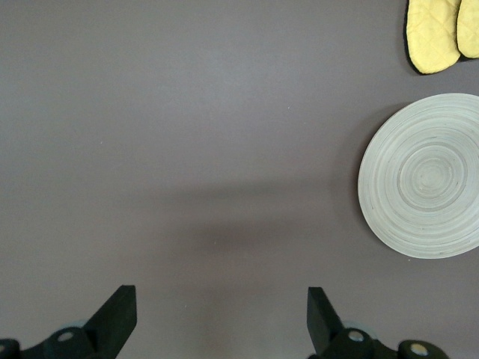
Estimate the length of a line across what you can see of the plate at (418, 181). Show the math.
True span ≈ 28.6 cm
Edges: (418, 101), (418, 257)
Span in the image = 257 − 101 = 156 px
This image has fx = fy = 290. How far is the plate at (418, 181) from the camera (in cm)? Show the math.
Depth = focal length × true span ÷ span in the image = 290 × 28.6 ÷ 156 = 53.2 cm
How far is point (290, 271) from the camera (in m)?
0.577
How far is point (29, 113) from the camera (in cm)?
51.5
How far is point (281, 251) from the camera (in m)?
0.568
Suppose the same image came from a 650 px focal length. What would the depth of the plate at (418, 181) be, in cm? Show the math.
Depth = focal length × true span ÷ span in the image = 650 × 28.6 ÷ 156 = 119.2 cm
